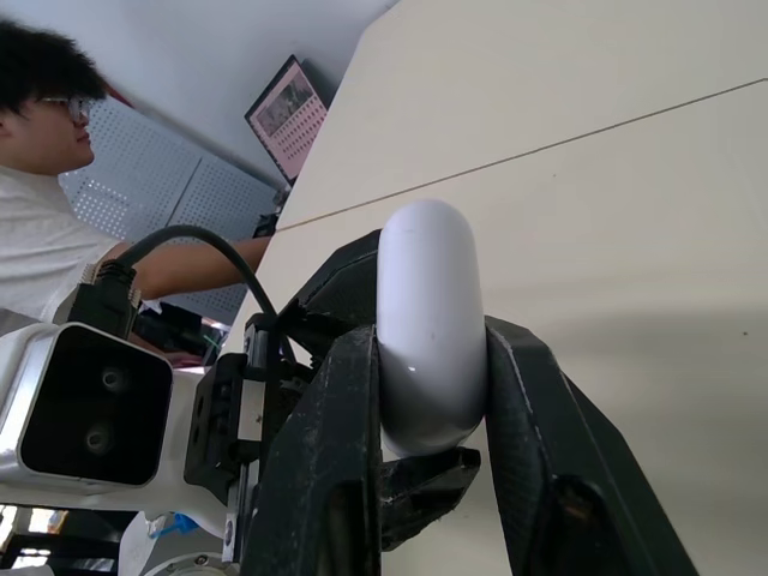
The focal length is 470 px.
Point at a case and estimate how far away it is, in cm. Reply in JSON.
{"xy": [430, 317], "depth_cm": 8.1}
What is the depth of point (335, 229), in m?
0.529
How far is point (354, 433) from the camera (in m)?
0.065
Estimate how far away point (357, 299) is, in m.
0.138
